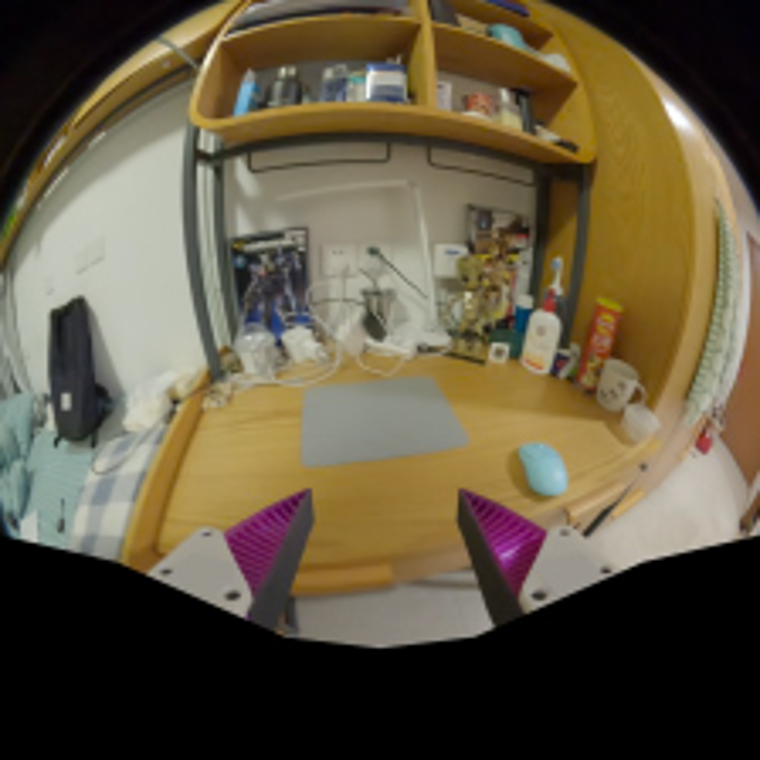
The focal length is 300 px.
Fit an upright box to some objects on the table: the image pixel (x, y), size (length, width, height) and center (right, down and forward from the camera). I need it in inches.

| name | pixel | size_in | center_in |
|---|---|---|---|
| blue computer mouse | [544, 466] | [3.3, 2.5, 1.3] | [9.3, 5.3, 14.6] |

